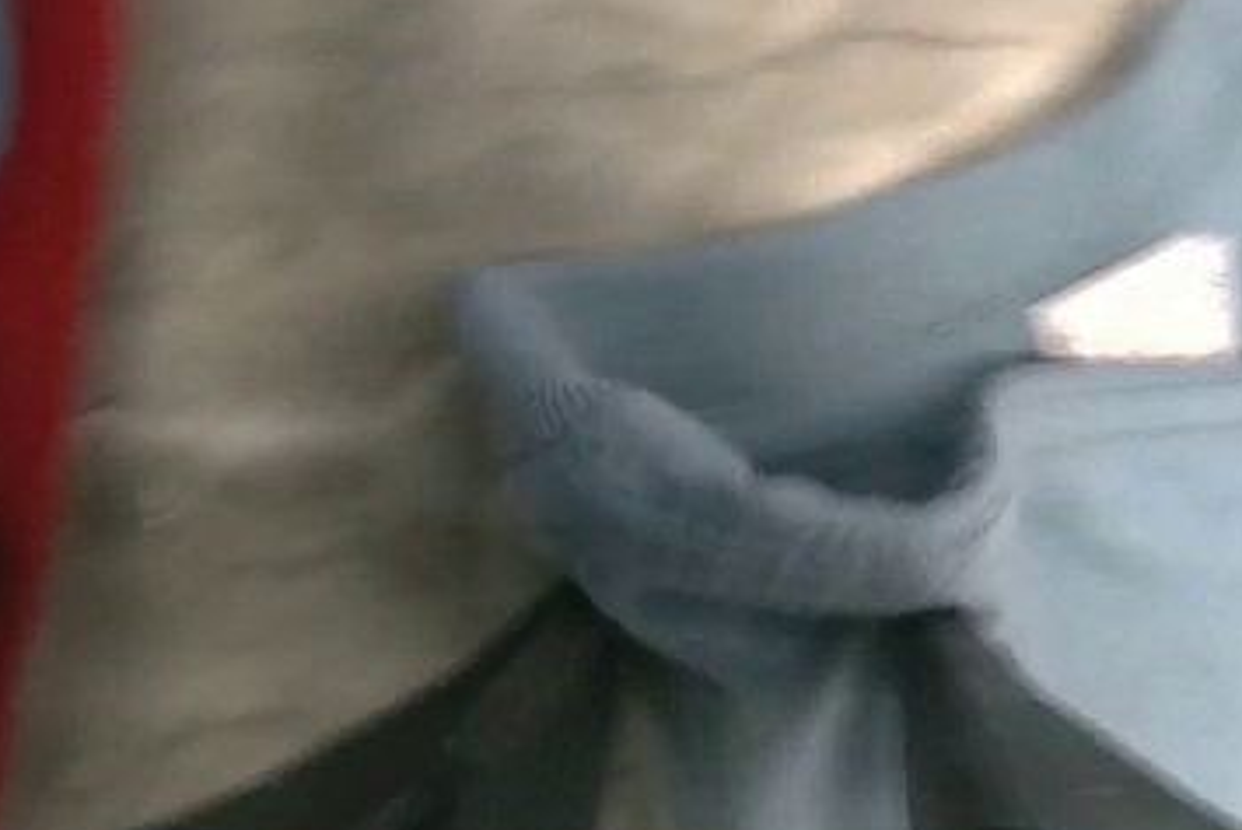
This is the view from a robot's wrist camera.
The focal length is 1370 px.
**Question:** How far away does the small white tag at (1170, 302) sit from the point where this was shot in cm? Reply in plain English.
**Answer:** 17.4 cm.

**Question:** Determine the physical width of the small white tag at (1170, 302). Use cm. Reply in plain English.
**Answer:** roughly 1.3 cm

